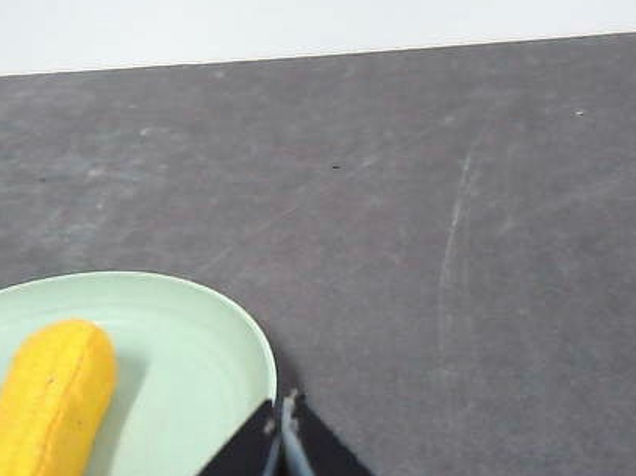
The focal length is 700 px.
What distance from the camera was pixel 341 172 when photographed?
1.676 ft

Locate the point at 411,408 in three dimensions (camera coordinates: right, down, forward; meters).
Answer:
(0.040, 0.073, 0.299)

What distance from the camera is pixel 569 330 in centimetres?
33.7

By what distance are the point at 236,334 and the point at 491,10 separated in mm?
546

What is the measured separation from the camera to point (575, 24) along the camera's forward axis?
2.440 ft

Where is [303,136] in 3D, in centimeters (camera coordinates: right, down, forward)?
(-1.2, -8.2, 57.7)

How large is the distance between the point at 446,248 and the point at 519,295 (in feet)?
0.19

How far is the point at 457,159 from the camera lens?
51.3 centimetres

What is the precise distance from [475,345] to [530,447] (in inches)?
2.55

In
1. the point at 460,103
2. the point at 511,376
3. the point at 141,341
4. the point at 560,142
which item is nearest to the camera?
the point at 511,376

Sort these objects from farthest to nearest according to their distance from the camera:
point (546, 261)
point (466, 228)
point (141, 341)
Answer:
1. point (466, 228)
2. point (546, 261)
3. point (141, 341)

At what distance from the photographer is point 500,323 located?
0.35 m

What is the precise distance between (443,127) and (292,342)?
286 mm

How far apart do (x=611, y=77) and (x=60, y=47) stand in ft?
1.85

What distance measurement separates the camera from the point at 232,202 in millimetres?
485

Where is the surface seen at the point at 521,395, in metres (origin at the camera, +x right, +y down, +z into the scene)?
(0.086, 0.067, 0.302)

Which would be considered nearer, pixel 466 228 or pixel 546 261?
pixel 546 261

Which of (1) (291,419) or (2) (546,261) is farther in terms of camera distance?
(2) (546,261)

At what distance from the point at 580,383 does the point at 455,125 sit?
30.1 cm

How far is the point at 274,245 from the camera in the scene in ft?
1.41

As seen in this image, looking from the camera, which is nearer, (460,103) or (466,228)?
(466,228)

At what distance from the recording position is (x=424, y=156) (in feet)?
1.71

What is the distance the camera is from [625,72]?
2.096ft
